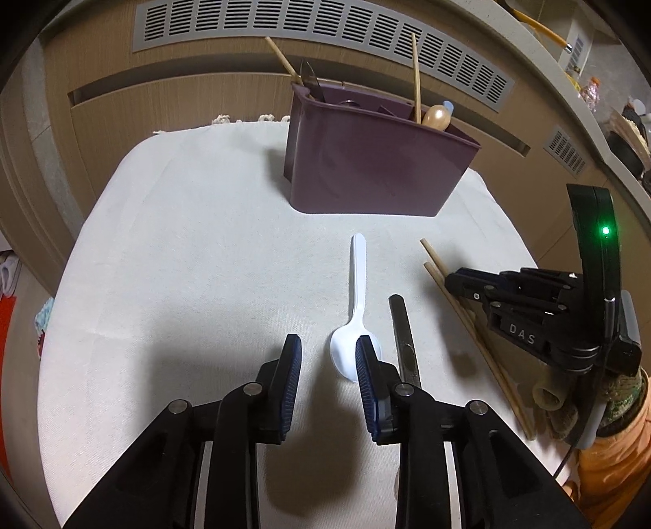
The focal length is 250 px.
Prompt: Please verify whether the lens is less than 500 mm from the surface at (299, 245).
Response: yes

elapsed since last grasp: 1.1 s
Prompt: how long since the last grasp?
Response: 1.1 s

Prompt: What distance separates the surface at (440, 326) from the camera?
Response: 183 mm

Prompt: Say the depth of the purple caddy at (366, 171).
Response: 195 mm

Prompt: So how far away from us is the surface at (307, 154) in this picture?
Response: 174 mm

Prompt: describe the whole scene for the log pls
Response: A wide-angle view looks down on a table with a white cover, with two black gripper jaws reaching in from the bottom edge. On the table are a purple bin holding some utensils, a white spoon, a dark flat-handled utensil and a pair of wooden chopsticks. At the right, a person in an orange sleeve holds a black device marked DAS, and wood-look cabinets curve around the back.

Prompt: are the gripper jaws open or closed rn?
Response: They're open, with a gap between the two tips.

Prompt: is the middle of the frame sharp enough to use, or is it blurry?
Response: It's reasonably sharp, with the items in the middle of the frame showing clear edges.

